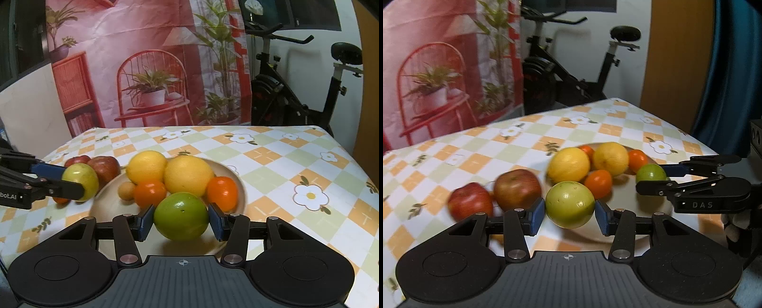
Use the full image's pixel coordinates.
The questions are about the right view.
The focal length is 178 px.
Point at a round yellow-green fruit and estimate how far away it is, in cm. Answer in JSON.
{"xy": [569, 204], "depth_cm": 14.2}
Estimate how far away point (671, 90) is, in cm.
70.8
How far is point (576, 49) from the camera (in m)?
1.288
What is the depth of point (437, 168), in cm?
30.4
